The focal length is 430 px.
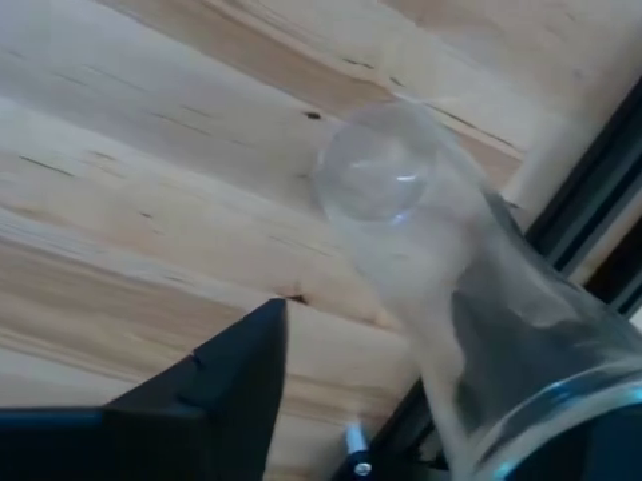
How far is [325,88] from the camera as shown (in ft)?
0.551

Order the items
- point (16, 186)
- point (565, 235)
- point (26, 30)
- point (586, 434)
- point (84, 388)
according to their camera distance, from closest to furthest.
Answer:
point (586, 434), point (26, 30), point (16, 186), point (565, 235), point (84, 388)

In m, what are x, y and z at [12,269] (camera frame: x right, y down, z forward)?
(-0.132, 0.012, 0.190)

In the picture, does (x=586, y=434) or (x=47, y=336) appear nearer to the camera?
(x=586, y=434)

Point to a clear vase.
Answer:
(463,289)

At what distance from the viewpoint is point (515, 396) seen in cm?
8.1

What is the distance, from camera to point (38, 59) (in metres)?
0.152

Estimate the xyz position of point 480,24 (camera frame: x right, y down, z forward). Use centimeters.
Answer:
(6.1, -8.3, 16.2)

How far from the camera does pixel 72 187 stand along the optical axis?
0.176m

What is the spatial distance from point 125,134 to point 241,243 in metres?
0.064

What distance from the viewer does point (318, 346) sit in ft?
0.761

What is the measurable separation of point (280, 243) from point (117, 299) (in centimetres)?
8.0

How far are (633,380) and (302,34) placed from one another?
14.5 cm

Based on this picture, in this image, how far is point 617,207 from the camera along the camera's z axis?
0.653 feet

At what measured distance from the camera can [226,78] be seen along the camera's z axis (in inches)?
6.38

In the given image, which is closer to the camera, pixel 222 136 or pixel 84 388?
pixel 222 136

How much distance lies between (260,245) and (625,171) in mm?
170

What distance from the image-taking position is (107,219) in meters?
0.184
